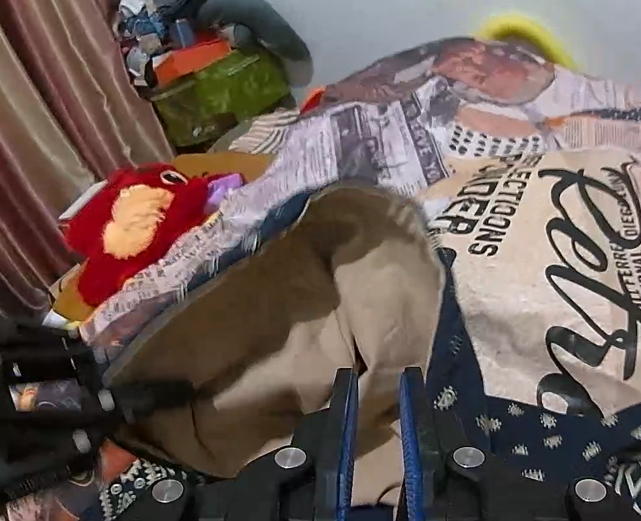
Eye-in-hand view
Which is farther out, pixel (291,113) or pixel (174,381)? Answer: Pixel (291,113)
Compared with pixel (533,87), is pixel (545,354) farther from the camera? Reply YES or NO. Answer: NO
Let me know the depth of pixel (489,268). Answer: 11.0 inches
